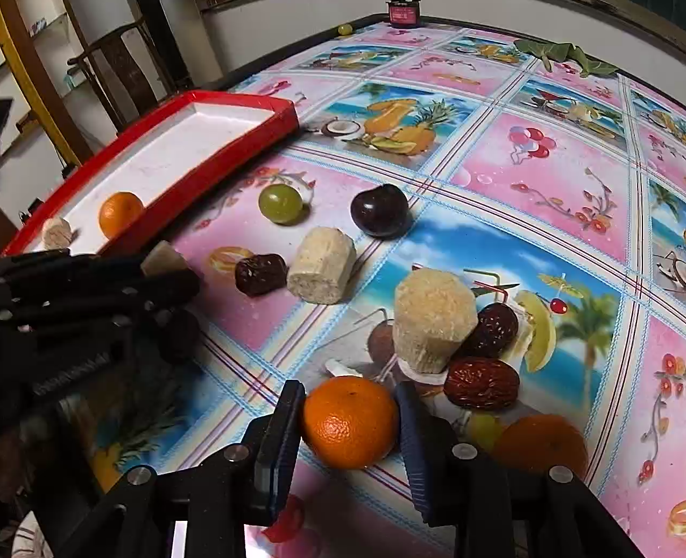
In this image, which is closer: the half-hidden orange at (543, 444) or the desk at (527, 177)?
The half-hidden orange

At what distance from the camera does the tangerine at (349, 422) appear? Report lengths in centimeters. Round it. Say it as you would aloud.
Ten centimetres

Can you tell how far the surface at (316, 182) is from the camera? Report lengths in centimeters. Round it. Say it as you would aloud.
Twenty-two centimetres

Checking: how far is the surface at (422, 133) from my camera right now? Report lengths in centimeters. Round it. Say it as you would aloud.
Twenty-four centimetres

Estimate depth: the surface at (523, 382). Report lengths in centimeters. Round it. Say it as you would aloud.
Twelve centimetres

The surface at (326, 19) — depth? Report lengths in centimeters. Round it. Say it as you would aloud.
One hundred twenty-four centimetres

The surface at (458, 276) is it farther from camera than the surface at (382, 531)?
Yes

